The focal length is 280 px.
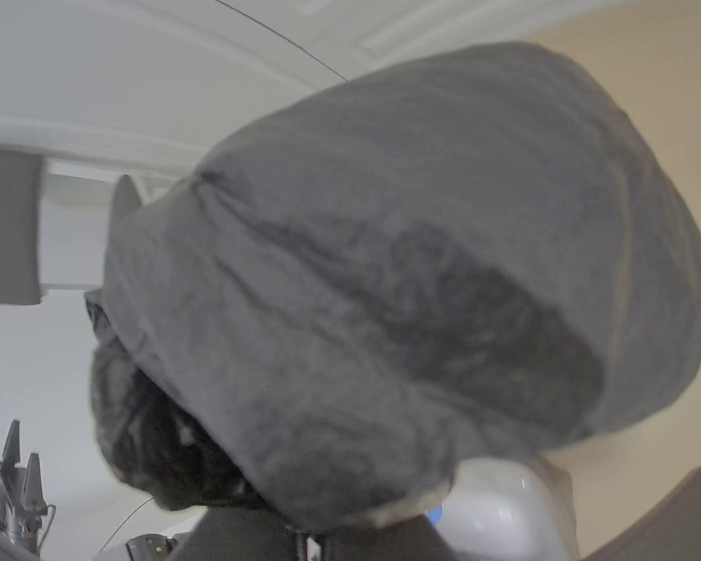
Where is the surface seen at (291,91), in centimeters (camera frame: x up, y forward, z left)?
(34.9, 44.4, 10.0)

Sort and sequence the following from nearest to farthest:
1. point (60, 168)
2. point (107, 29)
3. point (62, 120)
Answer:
point (107, 29) < point (62, 120) < point (60, 168)

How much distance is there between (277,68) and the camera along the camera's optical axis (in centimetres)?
37.6

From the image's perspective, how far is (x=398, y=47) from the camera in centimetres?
38.6

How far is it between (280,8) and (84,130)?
0.424 m

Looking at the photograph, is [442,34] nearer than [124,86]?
No

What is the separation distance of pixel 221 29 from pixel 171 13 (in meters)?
0.072

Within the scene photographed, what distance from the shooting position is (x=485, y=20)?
0.334 meters

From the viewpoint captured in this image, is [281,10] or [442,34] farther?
[442,34]

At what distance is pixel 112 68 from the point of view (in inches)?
9.66

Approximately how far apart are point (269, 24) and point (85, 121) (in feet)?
1.228

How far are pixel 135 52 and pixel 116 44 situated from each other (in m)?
0.030

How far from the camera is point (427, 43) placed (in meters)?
0.382

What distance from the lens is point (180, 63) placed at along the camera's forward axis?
29.4 cm

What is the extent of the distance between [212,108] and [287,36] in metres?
0.206

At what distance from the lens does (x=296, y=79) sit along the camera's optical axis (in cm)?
41.6

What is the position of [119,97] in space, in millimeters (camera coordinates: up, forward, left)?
(297, 304, 369)

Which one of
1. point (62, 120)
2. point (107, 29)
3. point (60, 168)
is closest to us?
point (107, 29)

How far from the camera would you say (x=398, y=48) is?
1.271 feet

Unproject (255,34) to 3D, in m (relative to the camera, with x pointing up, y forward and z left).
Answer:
(0.344, 0.291, 0.122)

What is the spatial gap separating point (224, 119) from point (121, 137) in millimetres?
221

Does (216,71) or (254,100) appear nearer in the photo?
(216,71)

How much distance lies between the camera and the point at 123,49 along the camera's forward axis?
0.225 meters
